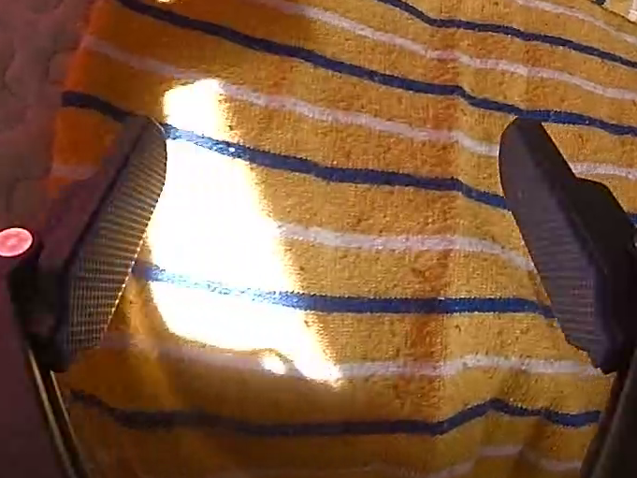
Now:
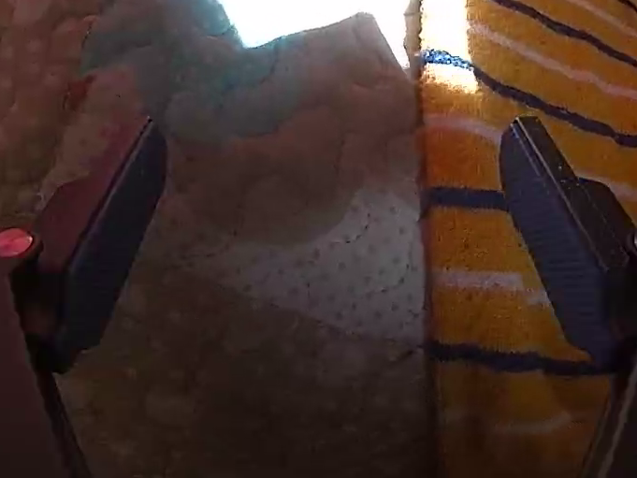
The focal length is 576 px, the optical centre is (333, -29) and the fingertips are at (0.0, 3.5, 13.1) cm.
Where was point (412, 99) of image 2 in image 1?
[44, 144]
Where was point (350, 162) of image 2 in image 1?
out of view
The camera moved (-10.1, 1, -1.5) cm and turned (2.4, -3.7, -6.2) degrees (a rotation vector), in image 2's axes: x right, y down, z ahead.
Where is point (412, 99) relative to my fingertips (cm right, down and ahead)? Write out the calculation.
Same point in image 1: (44, 144)
Lens distortion: too large to triangulate
Depth by eye ≈ 16.6 cm
Right of the camera = (x - centre x) × depth / focal length = (412 - 333) × 16.6 / 576 = 2.3 cm
Down from the camera = (y - centre y) × depth / focal length = (99 - (-29)) × 16.6 / 576 = 3.7 cm
Offset = (right, down, depth) - fingertips = (2.3, 3.7, 16.6) - (0.0, 3.5, 13.1) = (2.3, 0.2, 3.5) cm
Between the fingers? no
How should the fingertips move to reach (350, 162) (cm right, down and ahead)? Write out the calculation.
Same point in image 1: out of view, so can't triangulate
Depth by eye ≈ 14.5 cm
Right of the camera ≈ 0.4 cm
Down from the camera ≈ 5.0 cm
Offset = (right, down, depth) - fingertips = (0.4, 5.0, 14.5) - (0.0, 3.5, 13.1) = (0.4, 1.5, 1.4) cm
Between the fingers? no
